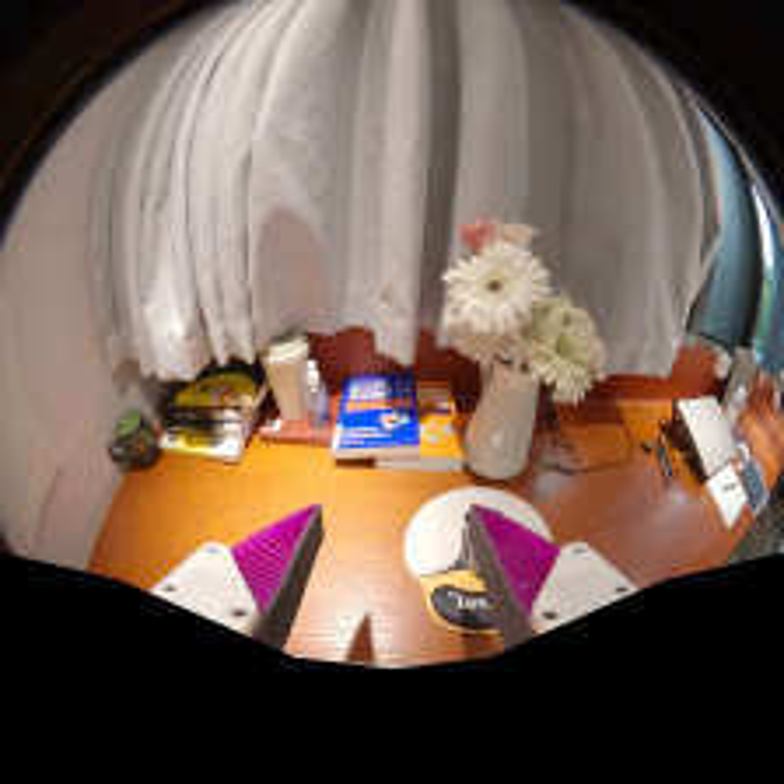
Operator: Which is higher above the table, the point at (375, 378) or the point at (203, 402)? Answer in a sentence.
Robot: The point at (203, 402) is higher.
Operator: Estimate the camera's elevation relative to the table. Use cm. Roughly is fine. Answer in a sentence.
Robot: It's 42 cm up.
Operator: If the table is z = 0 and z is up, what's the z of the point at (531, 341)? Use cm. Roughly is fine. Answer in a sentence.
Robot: Its height is 28 cm.
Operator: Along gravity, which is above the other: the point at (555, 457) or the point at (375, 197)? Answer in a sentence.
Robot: The point at (375, 197) is higher.
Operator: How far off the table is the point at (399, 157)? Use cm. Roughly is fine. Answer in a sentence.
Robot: It's 47 cm up.
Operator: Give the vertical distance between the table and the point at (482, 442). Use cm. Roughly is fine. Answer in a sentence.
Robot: Its height is 7 cm.
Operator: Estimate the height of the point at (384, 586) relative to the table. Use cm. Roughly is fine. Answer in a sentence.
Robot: It's 0 cm up.
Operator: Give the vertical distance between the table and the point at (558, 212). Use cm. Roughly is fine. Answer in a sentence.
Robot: It's 43 cm up.
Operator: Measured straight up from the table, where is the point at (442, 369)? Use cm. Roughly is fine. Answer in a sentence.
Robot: Its height is 7 cm.
